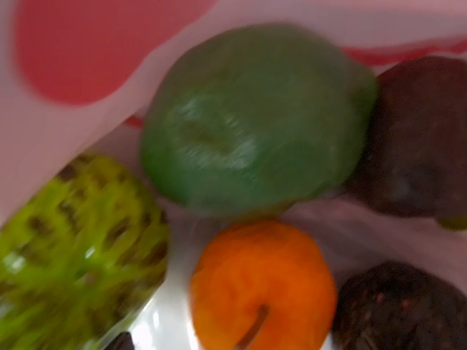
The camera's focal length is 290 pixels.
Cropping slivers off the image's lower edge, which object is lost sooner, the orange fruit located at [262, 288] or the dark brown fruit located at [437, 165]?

the orange fruit

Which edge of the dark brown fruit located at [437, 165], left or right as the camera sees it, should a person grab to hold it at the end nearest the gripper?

left

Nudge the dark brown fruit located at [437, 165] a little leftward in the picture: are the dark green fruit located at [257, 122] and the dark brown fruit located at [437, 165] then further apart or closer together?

closer together

